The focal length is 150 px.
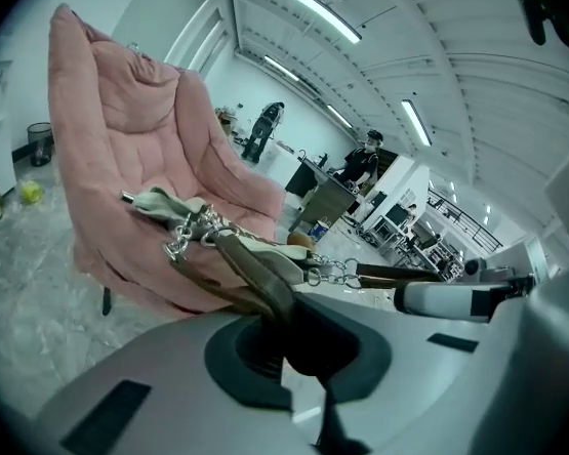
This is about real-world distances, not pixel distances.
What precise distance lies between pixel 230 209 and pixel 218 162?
19.9 centimetres

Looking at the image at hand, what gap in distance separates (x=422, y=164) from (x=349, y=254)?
3409 millimetres

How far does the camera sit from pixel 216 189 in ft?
1.947

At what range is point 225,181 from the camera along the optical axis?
588mm

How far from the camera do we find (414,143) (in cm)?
304.2

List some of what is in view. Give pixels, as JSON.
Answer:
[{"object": "brown strap", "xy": [251, 274]}]

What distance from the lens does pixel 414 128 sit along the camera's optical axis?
2485 mm

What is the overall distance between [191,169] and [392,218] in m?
4.467

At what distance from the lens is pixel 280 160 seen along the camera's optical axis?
2850 millimetres

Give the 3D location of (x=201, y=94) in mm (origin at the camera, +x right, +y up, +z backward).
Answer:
(-337, 525, -453)

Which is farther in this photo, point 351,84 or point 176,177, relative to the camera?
point 351,84

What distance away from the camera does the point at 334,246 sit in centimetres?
221.4

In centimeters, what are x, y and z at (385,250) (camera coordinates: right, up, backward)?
(265.1, -63.1, -360.3)

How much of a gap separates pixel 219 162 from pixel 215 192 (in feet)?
0.403

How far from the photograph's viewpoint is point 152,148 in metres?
0.354

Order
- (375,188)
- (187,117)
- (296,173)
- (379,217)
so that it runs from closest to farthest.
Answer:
(187,117), (296,173), (379,217), (375,188)

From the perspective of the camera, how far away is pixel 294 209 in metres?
2.352

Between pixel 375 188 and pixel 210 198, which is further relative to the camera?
pixel 375 188
